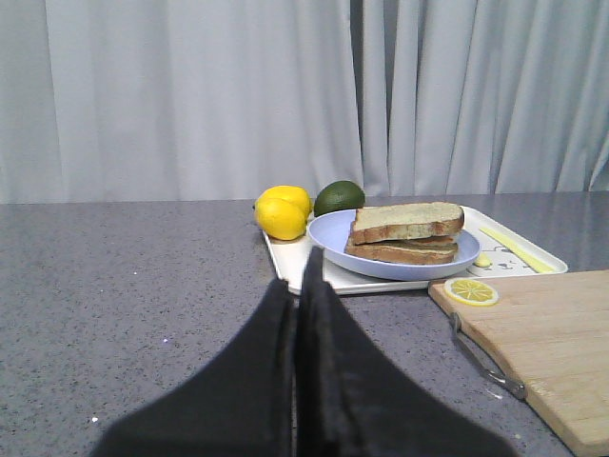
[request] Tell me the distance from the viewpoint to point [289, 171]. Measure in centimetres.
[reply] 85.4 cm, roughly.
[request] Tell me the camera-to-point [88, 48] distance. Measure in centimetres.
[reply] Around 71.3 cm.
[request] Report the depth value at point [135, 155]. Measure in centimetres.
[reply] Around 78.0 cm.
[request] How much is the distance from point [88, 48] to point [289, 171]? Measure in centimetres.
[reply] Straight line: 37.6 cm.
